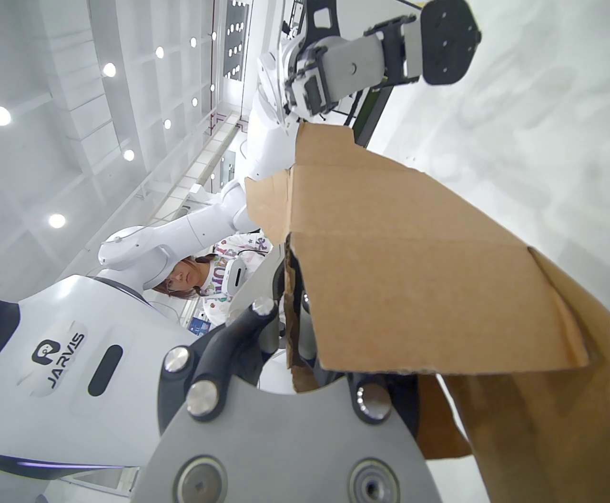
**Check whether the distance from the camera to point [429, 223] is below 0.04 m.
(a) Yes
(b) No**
b

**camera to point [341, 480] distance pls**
0.04 m

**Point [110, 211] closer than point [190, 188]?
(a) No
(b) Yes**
b

